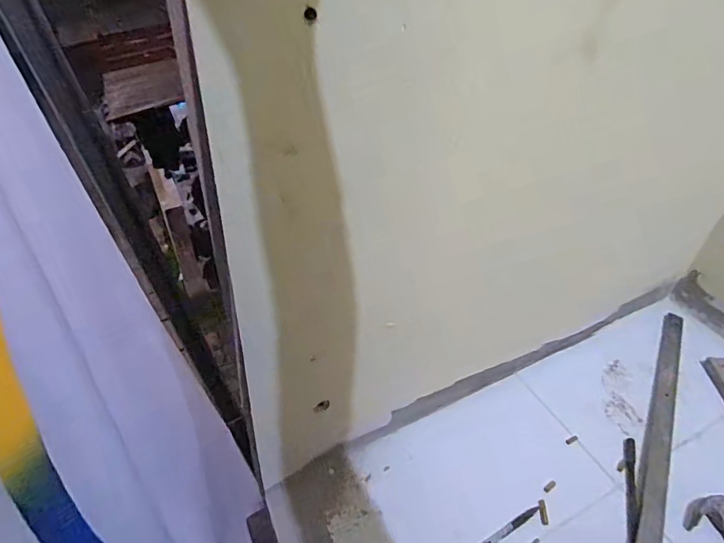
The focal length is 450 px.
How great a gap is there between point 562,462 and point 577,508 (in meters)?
0.079

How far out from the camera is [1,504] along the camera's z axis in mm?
538

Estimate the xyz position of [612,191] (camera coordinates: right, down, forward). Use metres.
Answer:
(0.471, -0.149, 0.835)

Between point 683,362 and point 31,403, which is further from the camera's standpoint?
point 683,362

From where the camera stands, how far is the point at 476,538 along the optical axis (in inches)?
27.09

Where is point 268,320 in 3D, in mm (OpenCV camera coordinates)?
(-104, 55, 510)

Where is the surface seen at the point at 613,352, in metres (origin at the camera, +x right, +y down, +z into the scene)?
(0.570, 0.185, 1.011)

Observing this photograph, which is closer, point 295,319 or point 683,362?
point 295,319

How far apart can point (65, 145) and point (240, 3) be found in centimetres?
29.9

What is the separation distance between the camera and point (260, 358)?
21.23 inches

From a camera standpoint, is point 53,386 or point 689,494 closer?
point 53,386

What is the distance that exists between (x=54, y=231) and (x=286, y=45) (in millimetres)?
361

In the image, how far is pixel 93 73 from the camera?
1.558ft

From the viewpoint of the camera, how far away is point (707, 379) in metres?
0.954

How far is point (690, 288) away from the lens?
110.0 centimetres

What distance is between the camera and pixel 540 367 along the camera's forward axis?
38.28 inches

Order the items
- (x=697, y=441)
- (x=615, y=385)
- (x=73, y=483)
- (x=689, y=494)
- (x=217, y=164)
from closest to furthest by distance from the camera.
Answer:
(x=217, y=164)
(x=73, y=483)
(x=689, y=494)
(x=697, y=441)
(x=615, y=385)

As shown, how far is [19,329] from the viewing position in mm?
481

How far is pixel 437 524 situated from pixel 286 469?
0.252 metres

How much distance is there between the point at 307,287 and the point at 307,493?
1.311 feet

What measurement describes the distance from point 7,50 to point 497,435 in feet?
2.867

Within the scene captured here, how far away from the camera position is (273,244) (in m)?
0.455

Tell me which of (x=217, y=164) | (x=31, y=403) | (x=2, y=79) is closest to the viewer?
(x=217, y=164)
